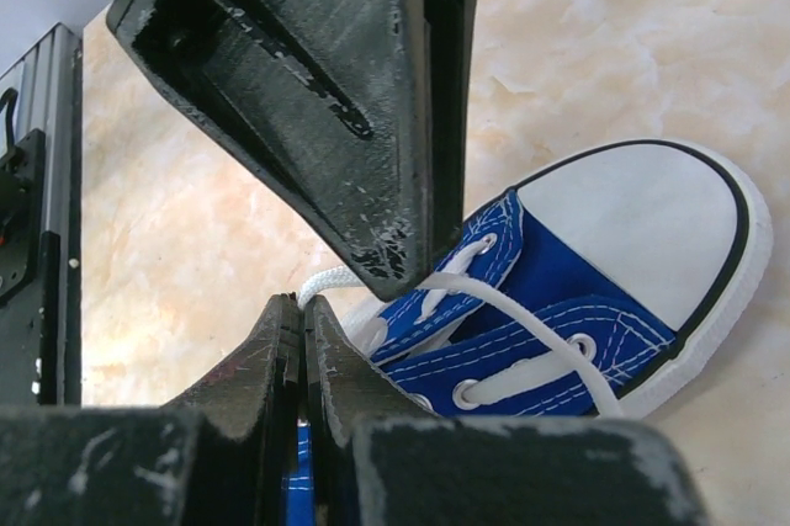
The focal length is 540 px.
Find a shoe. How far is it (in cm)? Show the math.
Location: (610, 258)
Edges: (499, 197), (663, 400)
Span in the image = sqrt((663 - 499)^2 + (400 - 197)^2) = 261 px
Actual span ≈ 8.3 cm
Distance = focal length * actual span / span in the image = 540 * 8.3 / 261 = 17.2 cm
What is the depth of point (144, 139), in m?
0.43
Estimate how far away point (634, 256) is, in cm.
15.5
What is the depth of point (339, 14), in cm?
10.5
